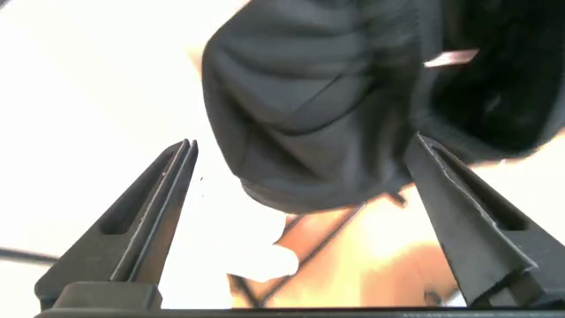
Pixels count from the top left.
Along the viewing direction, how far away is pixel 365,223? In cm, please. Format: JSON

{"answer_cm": 121.3}

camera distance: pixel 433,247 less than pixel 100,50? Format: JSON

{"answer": false}

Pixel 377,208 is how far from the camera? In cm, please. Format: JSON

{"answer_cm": 121.8}

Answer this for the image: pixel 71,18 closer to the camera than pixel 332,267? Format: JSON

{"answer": true}

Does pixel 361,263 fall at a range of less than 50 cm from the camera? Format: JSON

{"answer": false}

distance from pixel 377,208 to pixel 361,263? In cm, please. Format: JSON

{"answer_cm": 23.6}

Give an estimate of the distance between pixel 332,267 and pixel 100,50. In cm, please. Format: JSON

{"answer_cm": 107.0}

